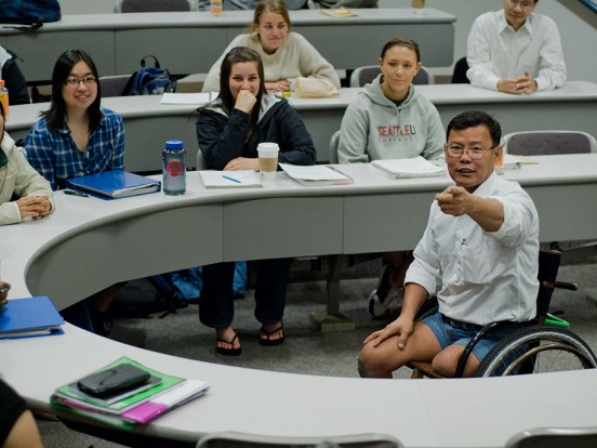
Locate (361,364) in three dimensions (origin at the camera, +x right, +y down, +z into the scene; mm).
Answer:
(199, 441, 3259)

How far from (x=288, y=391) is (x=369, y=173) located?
214 cm

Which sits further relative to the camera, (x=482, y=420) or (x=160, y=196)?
(x=160, y=196)

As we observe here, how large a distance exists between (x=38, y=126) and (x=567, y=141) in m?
2.45

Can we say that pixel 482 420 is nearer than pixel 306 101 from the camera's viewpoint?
Yes

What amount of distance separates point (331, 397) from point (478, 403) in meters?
0.33

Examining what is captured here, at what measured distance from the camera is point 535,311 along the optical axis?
3.23 metres

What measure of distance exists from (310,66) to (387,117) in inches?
43.1

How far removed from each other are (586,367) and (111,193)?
1844 mm

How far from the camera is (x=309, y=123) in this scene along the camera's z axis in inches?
213

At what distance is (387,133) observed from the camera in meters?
4.76

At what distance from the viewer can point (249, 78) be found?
4.38 m

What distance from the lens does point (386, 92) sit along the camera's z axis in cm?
476

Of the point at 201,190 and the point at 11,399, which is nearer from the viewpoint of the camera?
the point at 11,399

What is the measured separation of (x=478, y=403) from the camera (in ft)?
7.66

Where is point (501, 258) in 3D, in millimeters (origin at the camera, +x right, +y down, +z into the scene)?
(616, 104, 3143)

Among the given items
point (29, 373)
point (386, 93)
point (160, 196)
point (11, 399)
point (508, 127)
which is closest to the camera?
point (11, 399)

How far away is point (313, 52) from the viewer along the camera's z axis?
5734 millimetres

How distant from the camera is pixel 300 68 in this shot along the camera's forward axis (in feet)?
18.9

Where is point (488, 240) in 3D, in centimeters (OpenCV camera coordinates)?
(58, 5, 315)

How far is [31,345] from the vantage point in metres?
2.58

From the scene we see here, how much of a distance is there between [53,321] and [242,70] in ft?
6.47

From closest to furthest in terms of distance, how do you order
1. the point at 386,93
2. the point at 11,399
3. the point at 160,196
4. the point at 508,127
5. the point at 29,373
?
1. the point at 11,399
2. the point at 29,373
3. the point at 160,196
4. the point at 386,93
5. the point at 508,127
